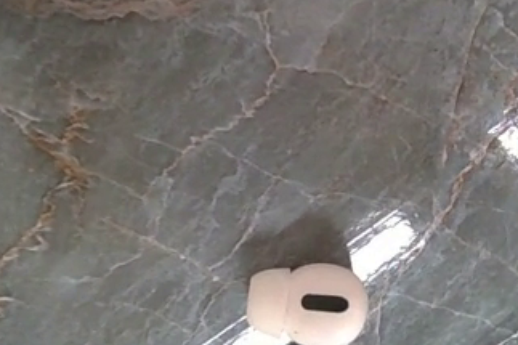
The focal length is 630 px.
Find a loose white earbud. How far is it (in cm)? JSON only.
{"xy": [308, 313], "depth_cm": 11.1}
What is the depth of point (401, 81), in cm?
11.0
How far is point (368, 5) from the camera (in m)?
0.104
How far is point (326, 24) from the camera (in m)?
0.104
